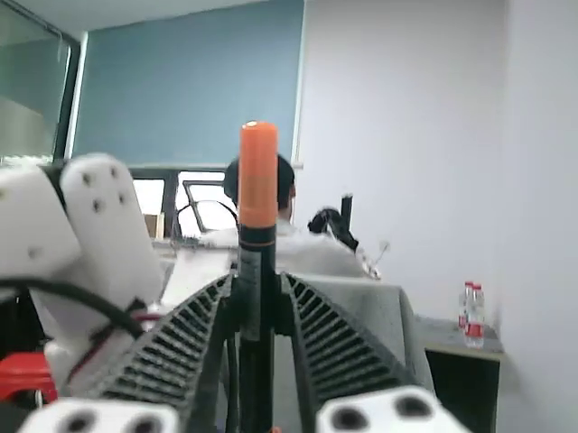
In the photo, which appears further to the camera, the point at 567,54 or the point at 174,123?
the point at 174,123

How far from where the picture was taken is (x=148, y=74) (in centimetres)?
278.8

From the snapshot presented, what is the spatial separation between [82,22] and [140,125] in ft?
3.06

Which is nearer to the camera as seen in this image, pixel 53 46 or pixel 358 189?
pixel 358 189

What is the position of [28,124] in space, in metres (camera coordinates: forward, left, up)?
(2.828, 1.754, 0.592)

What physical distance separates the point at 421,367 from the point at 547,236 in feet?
3.96

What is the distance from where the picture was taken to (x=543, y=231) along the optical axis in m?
1.57

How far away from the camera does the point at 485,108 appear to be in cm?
195.3

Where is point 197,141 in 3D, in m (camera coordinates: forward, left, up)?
(2.572, 0.542, 0.438)

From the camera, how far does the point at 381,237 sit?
2057 millimetres

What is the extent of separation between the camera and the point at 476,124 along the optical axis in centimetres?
195.8

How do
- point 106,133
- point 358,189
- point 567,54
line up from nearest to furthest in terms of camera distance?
point 567,54
point 358,189
point 106,133

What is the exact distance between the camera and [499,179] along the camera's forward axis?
187.1 cm

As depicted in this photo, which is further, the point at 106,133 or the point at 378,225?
the point at 106,133

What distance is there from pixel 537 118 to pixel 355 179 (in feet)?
2.75

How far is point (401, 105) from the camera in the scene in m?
2.11

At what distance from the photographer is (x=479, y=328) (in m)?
1.60

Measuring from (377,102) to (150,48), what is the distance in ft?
5.38

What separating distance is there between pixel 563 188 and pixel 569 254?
0.25 metres

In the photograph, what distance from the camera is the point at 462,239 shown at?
6.255 ft

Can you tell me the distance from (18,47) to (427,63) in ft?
8.81

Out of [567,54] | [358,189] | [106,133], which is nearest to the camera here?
[567,54]

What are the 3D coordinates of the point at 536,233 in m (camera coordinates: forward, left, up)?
(1.607, -0.984, -0.087)
